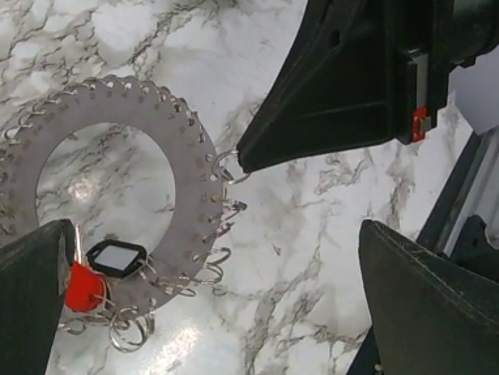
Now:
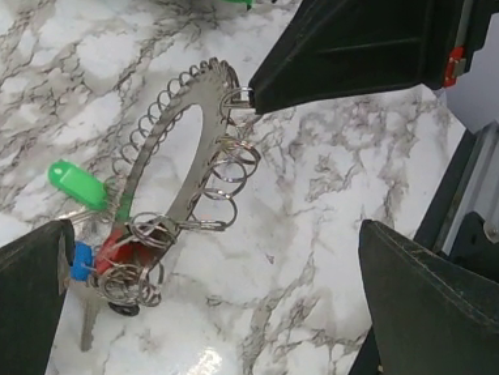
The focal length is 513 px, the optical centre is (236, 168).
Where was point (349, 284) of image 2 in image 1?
[353, 280]
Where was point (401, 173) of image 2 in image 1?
[409, 170]
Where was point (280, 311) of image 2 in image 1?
[284, 305]
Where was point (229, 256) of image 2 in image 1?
[237, 245]
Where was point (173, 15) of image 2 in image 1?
out of view
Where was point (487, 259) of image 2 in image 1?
[490, 264]
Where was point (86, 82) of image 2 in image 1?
[100, 53]
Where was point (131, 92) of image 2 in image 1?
[145, 66]
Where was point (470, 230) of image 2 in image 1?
[472, 233]
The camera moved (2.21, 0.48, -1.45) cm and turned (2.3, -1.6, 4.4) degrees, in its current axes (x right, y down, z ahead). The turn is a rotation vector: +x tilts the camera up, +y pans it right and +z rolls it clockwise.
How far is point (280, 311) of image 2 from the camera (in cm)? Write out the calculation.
Same point in image 1: (284, 305)
Lens distortion: small
Without the rotation = (284, 305) rotated by (-2.3, 1.6, -4.4) degrees = (310, 323)
Shift in x = 310 - 280 = 30 px
Pixels from centre = 310 - 236 = 74 px
Depth = (focal length · move right - pixels from centre · move ahead) / shift = (513 · 2.21 - 74 · (-1.45)) / 30 = (1133.73 - (-107.3)) / 30 = 1241.03 / 30 = 41.4 cm
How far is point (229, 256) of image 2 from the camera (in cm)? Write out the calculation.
Same point in image 1: (237, 245)
Lens distortion: small
Without the rotation = (237, 245) rotated by (-2.3, 1.6, -4.4) degrees = (258, 265)
Shift in x = 258 - 229 = 29 px
Pixels from centre = 258 - 236 = 22 px
Depth = (focal length · move right - pixels from centre · move ahead) / shift = (513 · 2.21 - 22 · (-1.45)) / 29 = (1133.73 - (-31.9)) / 29 = 1165.63 / 29 = 40.2 cm
